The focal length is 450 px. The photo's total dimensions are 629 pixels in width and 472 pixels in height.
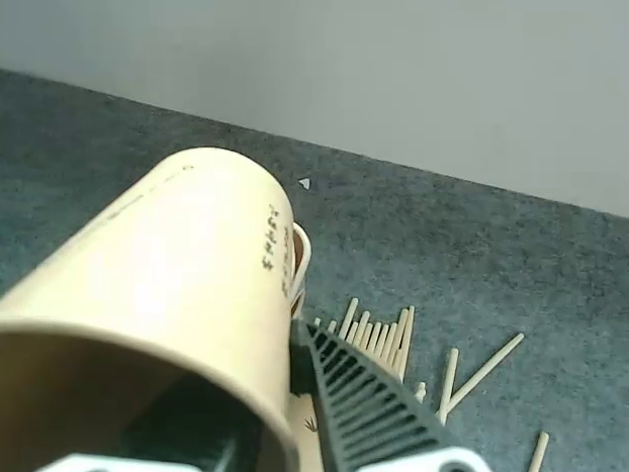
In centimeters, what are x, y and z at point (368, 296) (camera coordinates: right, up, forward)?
(4.5, -5.0, 37.3)

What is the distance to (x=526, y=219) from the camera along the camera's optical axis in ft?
1.34

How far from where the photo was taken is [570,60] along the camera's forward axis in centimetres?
31.4

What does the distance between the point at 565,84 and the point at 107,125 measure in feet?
1.42

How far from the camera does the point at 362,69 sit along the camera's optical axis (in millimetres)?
378

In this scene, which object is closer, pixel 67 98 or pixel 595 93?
pixel 595 93

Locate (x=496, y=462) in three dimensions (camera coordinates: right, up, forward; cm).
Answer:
(12.2, -15.3, 30.5)

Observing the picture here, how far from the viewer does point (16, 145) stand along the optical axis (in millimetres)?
477

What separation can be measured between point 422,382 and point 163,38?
1.221ft

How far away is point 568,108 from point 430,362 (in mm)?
220

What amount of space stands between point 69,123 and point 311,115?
263mm

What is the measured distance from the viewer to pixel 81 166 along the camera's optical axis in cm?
45.9

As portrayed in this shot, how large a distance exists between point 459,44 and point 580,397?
0.886 feet

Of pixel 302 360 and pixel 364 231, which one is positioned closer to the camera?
pixel 302 360

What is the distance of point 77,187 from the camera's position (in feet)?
1.46

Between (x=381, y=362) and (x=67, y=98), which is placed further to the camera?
(x=67, y=98)

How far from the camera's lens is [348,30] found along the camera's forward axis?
355 mm

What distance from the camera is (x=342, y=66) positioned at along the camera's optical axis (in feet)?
1.26

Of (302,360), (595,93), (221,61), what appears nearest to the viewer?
(302,360)

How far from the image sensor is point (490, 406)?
12.74 inches

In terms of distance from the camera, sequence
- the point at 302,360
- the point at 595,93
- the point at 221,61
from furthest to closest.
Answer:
the point at 221,61
the point at 595,93
the point at 302,360

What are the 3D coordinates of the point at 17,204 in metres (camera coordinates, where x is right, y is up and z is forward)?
(-0.278, 0.029, 0.436)

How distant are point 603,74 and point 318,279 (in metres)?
0.26
